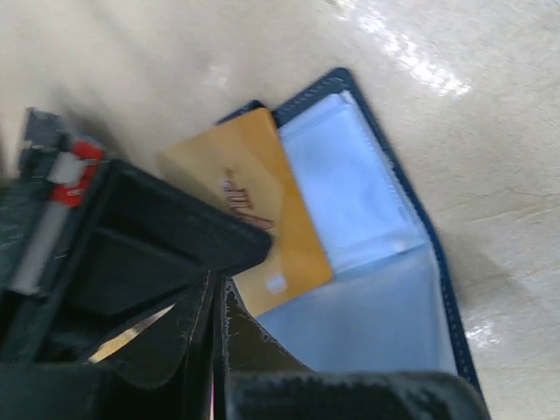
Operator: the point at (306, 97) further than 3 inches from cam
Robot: Yes
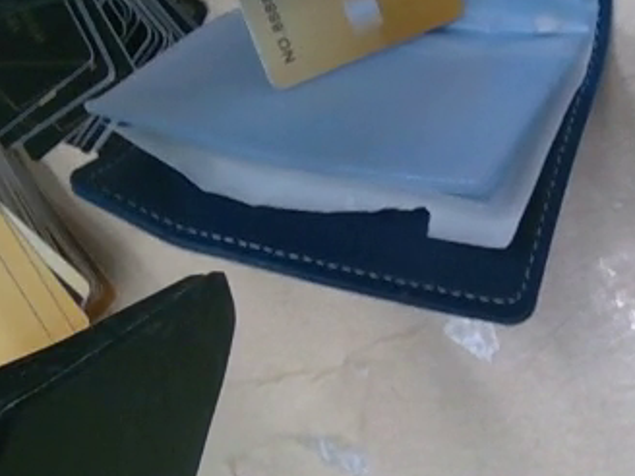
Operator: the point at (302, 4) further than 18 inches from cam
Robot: No
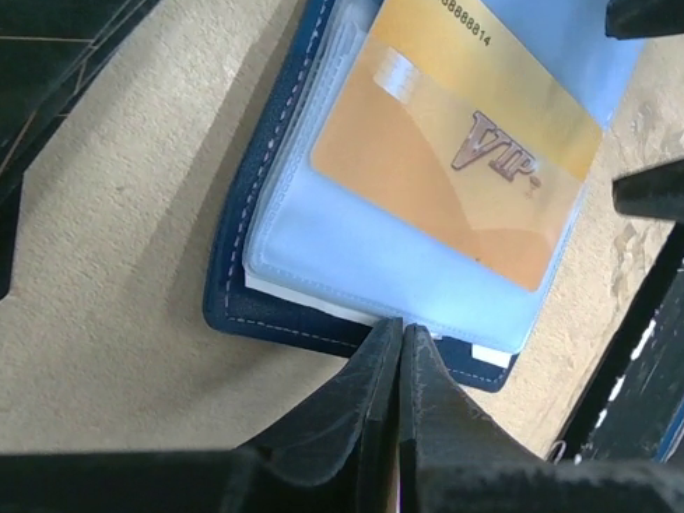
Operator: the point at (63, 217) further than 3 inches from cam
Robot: Yes
